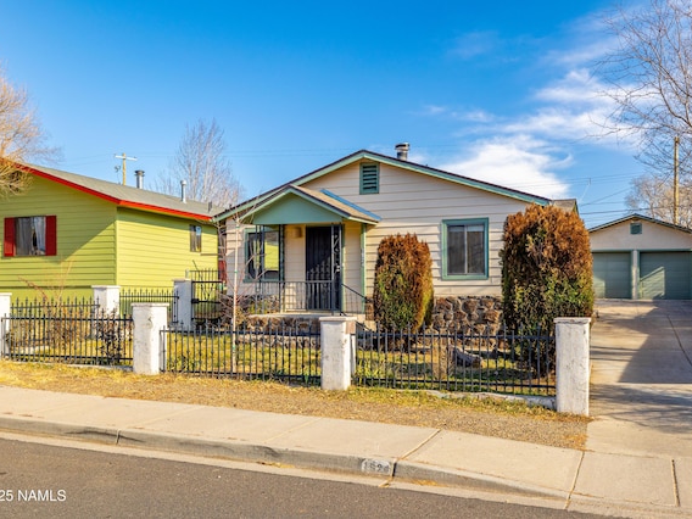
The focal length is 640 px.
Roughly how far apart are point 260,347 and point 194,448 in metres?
7.93

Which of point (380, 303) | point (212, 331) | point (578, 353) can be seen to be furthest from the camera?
point (380, 303)

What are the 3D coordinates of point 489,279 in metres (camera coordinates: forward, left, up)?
(16.52, -3.70, -0.52)

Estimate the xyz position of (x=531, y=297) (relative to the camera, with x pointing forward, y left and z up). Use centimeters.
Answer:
(955, -278, -57)

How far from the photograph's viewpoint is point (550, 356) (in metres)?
9.53

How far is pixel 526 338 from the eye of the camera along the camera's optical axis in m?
8.51

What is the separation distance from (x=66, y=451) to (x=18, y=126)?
1694 centimetres

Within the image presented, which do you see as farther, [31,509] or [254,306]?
[254,306]

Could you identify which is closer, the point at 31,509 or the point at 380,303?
the point at 31,509

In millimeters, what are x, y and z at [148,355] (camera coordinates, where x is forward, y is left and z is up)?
(10830, 3317, -1603)

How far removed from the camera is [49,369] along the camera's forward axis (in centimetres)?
1152

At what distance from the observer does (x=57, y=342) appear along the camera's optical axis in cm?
1308

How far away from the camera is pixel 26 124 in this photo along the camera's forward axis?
68.5ft

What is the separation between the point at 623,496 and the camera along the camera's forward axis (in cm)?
539

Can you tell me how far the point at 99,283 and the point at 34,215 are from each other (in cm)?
340

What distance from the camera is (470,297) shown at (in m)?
16.6

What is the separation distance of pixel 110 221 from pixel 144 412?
12.4m

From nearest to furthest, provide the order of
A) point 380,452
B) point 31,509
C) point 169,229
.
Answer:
point 31,509, point 380,452, point 169,229

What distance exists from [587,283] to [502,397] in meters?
2.29

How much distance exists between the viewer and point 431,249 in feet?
55.7

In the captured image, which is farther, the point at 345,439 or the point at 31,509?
the point at 345,439

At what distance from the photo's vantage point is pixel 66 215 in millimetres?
20014

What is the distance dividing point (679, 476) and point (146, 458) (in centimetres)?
516
